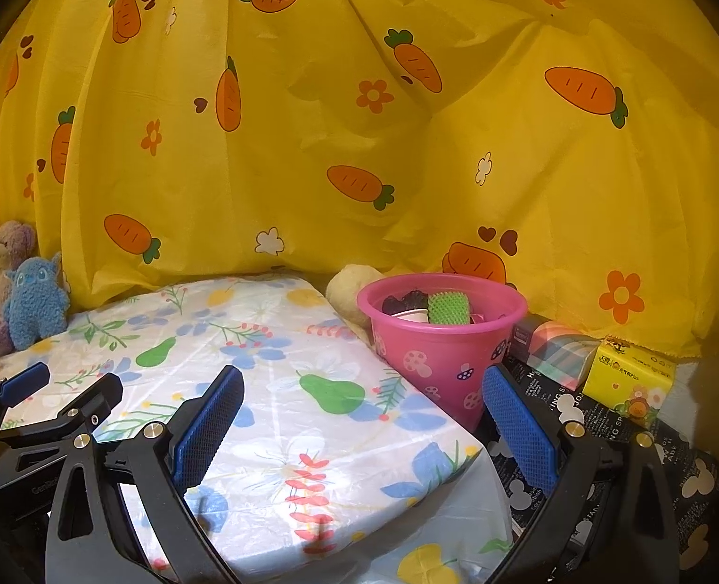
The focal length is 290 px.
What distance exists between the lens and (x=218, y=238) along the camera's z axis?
1.773 feet

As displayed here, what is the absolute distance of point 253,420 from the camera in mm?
270

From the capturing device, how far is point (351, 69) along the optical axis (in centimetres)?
49.7

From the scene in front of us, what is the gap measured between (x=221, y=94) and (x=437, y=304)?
53.1cm

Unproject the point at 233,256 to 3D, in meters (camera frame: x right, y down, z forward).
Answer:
(-0.266, -0.075, 0.571)

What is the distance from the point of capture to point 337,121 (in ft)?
1.92

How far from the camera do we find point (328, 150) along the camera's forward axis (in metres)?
0.61

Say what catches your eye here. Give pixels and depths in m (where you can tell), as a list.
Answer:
- yellow tissue pack (635, 376)
- floral-covered table (269, 405): 0.295 m
- pink bucket (441, 352): 0.317 m
- striped box (559, 352): 0.370 m

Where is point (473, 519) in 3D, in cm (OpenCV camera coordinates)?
(12.2, 24.5, 22.4)

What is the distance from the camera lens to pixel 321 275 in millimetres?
687

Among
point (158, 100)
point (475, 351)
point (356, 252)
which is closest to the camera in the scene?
point (475, 351)

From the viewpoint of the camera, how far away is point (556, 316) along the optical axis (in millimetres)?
440

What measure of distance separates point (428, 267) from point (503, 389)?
0.65 m

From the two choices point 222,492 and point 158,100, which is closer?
point 222,492

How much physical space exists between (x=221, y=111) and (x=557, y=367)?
0.72 metres

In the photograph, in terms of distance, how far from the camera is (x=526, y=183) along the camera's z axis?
431 mm

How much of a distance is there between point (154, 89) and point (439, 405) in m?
0.81

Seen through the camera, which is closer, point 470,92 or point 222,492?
point 222,492
